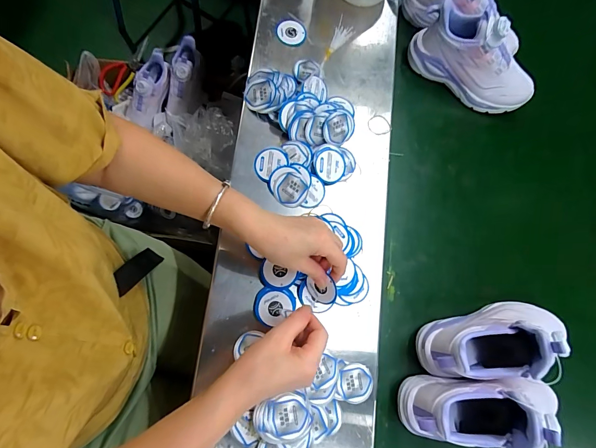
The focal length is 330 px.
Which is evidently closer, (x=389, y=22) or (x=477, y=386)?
(x=477, y=386)

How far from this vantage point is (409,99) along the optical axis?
1.951 ft

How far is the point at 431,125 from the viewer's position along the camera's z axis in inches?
23.15

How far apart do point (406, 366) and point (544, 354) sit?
0.549ft

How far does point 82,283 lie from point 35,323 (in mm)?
48

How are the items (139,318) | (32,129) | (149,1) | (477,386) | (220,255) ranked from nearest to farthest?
(32,129) → (477,386) → (139,318) → (220,255) → (149,1)

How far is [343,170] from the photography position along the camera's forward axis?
0.50 m

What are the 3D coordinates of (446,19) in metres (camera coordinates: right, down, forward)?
(0.226, -0.313, 0.526)

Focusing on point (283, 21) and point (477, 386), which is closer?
point (477, 386)

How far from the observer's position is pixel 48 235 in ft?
0.84

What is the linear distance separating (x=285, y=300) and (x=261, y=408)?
5.09 inches

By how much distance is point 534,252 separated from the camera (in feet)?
1.81

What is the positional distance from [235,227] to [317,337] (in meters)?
0.15

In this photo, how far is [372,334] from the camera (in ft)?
1.50

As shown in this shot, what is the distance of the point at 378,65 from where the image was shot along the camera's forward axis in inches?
21.67

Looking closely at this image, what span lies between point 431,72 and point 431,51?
3.8 cm

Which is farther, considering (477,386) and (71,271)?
(477,386)

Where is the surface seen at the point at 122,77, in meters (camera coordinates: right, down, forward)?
(-0.470, -0.389, 0.880)

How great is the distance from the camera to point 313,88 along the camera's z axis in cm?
50.3

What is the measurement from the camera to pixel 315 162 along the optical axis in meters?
0.48

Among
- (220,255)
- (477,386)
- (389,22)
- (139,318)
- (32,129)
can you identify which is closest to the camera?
(32,129)

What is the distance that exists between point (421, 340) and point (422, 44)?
1.543ft

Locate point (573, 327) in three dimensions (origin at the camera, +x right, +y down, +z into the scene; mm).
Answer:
(445, 169, 547)
